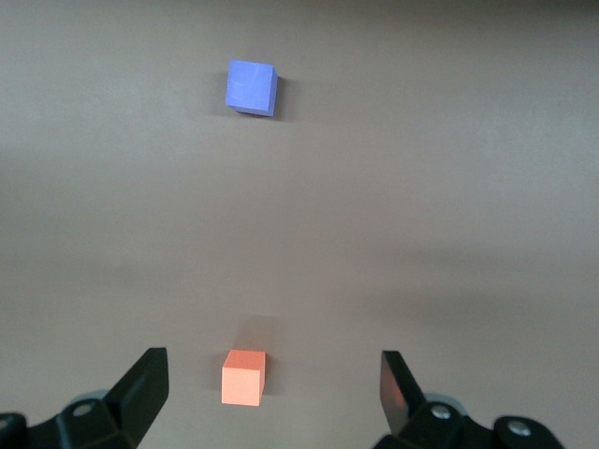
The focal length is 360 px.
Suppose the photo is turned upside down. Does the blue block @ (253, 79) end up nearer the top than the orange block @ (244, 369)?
No.

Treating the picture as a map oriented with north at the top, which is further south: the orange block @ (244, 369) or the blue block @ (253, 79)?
The orange block.

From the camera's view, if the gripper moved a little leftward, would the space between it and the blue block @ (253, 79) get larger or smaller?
Smaller.

